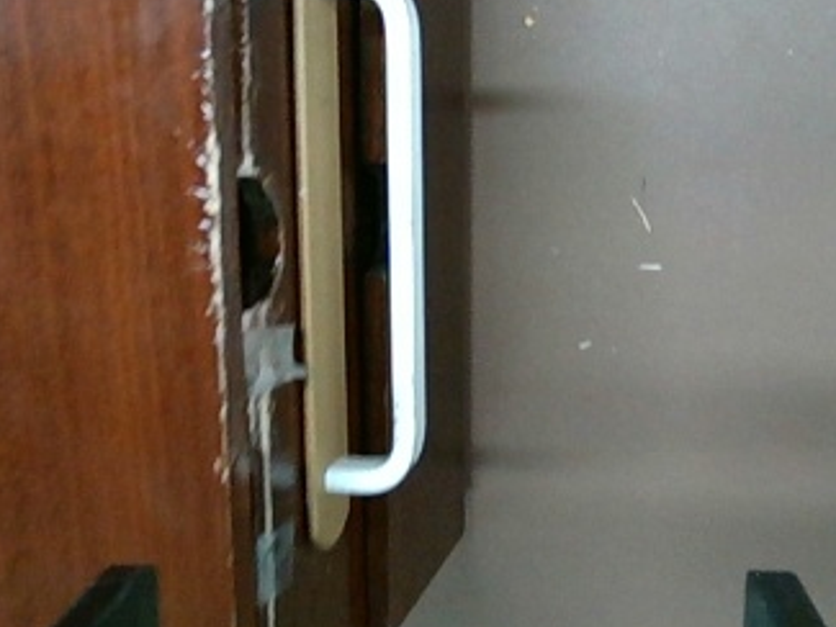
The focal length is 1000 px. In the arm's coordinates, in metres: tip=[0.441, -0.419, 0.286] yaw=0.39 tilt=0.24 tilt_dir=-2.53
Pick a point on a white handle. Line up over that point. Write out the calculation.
White handle: at (358, 474)
Where the gripper would land: (646, 262)
Offset right in the image ~ -0.074 m
Offset up in the image ~ -0.040 m
Image right, in the arm's axes = (cos(yaw), sin(yaw)) = (cos(0.39), sin(0.39)) = (0.925, 0.380)
Image up, in the arm's axes = (-sin(yaw), cos(yaw)) = (-0.380, 0.925)
Move = offset right * image right + offset up * image up = -0.074 * (0.925, 0.380) + (-0.040) * (-0.380, 0.925) = (-0.053, -0.065) m
New position = tip + move = (0.441, -0.419) + (-0.053, -0.065) = (0.388, -0.484) m
Distance to move = sqrt((-0.053)**2 + (-0.065)**2) = 0.084 m
Lined up already (within 0.02 m)? 0.084 >= 0.02, so no
